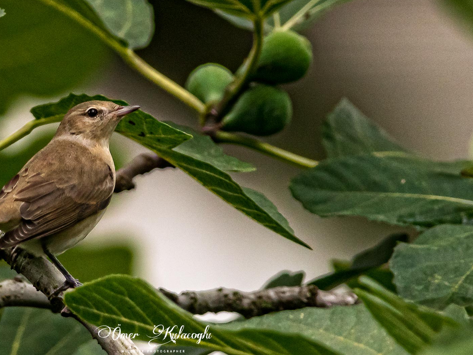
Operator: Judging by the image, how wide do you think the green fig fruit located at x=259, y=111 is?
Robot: Around 3 centimetres across.
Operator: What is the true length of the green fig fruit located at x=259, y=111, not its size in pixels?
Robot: Around 4 centimetres long.
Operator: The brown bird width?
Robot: I'd estimate 6 centimetres.
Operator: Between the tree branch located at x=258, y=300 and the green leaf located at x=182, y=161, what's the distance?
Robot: 10 centimetres
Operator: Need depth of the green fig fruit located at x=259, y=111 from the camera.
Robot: Close to 55 centimetres.
